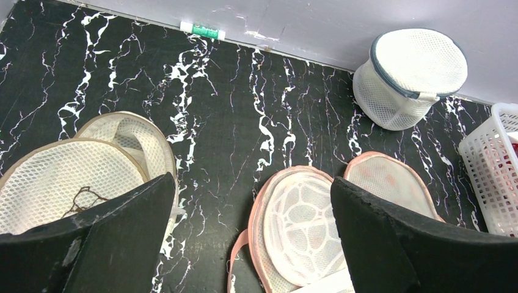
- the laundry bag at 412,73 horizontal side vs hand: right
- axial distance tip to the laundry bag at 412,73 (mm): 285
